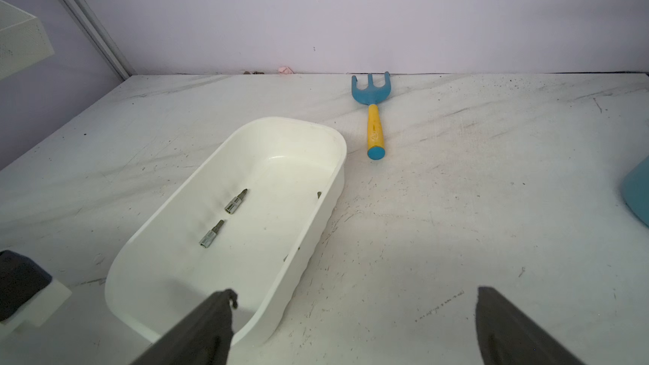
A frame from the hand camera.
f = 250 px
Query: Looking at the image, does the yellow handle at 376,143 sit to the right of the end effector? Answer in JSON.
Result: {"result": true}
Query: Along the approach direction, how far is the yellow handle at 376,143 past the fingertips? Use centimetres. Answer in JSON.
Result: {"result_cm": 26.6}
